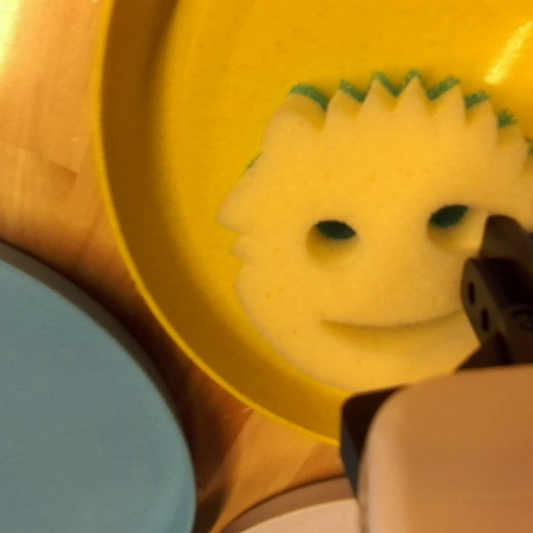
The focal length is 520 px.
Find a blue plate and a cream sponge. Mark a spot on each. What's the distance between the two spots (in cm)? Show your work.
Blue plate: at (9, 434), depth ≈ 24.7 cm
Cream sponge: at (390, 163), depth ≈ 14.5 cm
Offset in the image plane ≈ 19.6 cm
Depth offset = 24.7 - 14.5 = 10.2 cm
Total distance = sqrt(offset in the image plane^2 + depth offset^2) = sqrt(19.6^2 + 10.2^2) = 22.1 cm
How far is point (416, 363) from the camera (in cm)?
17.3
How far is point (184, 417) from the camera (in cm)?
24.3
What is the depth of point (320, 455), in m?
0.252
